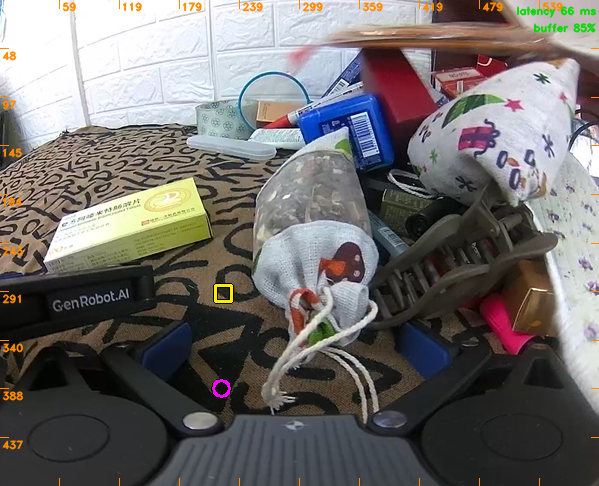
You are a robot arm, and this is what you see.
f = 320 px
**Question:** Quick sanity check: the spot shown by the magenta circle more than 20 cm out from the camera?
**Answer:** Nope

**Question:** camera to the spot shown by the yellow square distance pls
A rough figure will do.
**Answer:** 17 cm

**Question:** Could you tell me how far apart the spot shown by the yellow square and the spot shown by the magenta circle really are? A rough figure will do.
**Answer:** 6 cm

